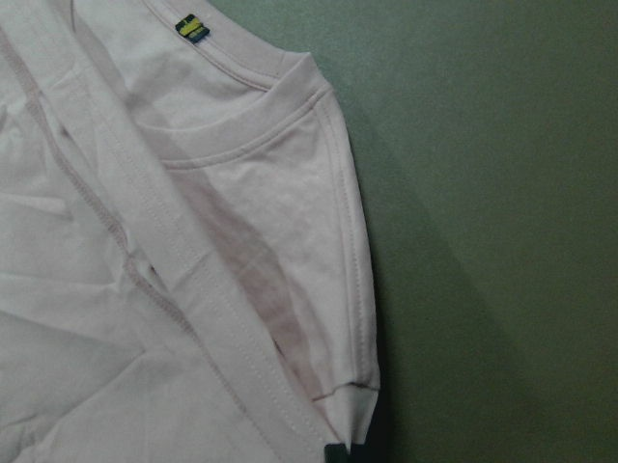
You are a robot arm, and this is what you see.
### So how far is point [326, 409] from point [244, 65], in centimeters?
Roughly 17 centimeters

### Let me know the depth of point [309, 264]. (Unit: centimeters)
Roughly 21 centimeters

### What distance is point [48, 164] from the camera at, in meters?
Roughly 0.23 meters

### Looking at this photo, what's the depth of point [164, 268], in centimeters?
Roughly 20 centimeters

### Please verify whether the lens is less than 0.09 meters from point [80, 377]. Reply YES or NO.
NO

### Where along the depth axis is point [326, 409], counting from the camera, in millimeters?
Roughly 175 millimeters

